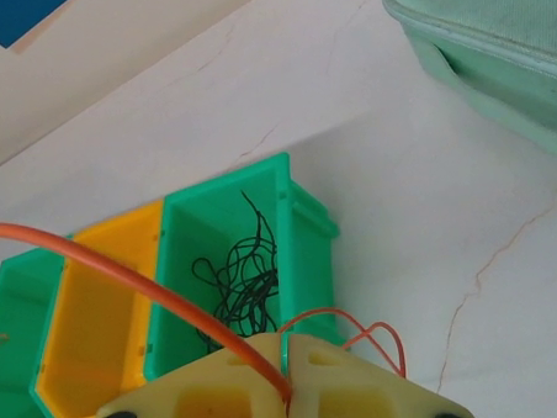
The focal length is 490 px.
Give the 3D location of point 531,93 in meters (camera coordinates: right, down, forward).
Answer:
(0.146, -0.067, 0.274)

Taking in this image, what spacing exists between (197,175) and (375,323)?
0.847ft

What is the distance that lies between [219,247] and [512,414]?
9.77 inches

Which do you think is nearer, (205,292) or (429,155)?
(429,155)

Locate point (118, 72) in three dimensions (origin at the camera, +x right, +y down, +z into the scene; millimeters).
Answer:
(-234, -200, 699)

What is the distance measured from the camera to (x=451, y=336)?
0.309 metres

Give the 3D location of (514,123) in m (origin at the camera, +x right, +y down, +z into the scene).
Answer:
(0.147, -0.053, 0.298)

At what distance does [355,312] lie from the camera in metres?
0.352

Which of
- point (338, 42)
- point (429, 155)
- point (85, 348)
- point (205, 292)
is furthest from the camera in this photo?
point (338, 42)

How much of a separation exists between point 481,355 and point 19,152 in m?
0.819

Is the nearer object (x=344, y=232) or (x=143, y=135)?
(x=344, y=232)

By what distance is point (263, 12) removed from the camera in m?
0.564

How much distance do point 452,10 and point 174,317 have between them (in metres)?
0.283

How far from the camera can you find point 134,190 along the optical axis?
1.861ft

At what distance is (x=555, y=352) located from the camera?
27.4 centimetres

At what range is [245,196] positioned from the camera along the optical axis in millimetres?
361

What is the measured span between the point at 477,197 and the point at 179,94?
394 mm

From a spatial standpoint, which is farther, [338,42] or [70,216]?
[70,216]

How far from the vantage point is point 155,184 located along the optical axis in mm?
549

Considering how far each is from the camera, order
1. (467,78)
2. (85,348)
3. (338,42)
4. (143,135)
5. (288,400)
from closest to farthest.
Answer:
(288,400) → (467,78) → (85,348) → (338,42) → (143,135)

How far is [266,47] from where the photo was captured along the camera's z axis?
534 millimetres

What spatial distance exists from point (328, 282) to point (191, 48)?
400mm

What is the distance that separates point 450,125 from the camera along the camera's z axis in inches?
14.44
